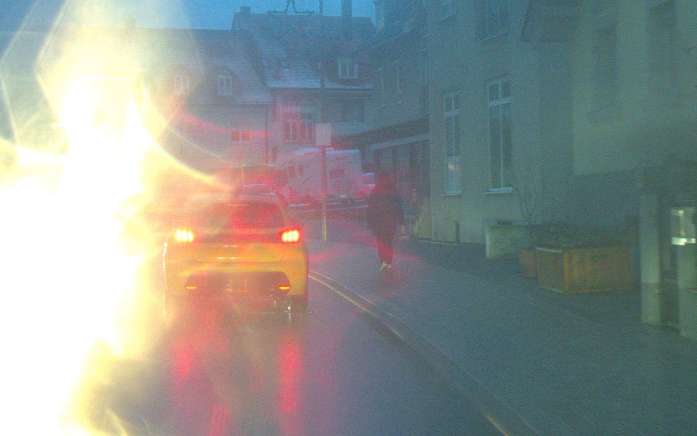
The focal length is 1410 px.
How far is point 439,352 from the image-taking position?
42.7 ft

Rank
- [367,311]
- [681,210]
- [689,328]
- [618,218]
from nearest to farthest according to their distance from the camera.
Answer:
1. [689,328]
2. [681,210]
3. [367,311]
4. [618,218]

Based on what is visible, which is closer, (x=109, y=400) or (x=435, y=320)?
(x=109, y=400)

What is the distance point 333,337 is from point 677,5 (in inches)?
239

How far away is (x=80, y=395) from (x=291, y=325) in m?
5.78

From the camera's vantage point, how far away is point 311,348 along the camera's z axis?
1589 centimetres

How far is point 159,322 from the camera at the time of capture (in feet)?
51.8

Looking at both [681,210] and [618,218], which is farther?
[618,218]

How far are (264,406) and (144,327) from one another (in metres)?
1.60

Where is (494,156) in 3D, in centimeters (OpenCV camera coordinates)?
(325, -136, 3142)

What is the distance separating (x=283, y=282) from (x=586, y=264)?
403 cm

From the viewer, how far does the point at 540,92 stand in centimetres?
2848

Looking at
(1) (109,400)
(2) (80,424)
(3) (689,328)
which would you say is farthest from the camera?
(3) (689,328)

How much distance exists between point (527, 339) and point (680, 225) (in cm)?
197

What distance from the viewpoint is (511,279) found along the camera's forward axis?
2076cm

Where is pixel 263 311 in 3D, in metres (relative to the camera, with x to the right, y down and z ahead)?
(-0.95, 1.04, 15.80)

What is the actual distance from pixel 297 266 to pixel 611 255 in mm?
4176

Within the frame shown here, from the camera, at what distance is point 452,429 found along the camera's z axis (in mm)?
9048

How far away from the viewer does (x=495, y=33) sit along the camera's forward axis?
102ft

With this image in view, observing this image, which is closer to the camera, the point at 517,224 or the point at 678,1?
the point at 678,1

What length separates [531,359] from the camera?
11948mm

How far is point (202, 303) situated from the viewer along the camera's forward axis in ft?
51.8

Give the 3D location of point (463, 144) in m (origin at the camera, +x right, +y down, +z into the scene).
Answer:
(2.79, -1.77, 34.17)
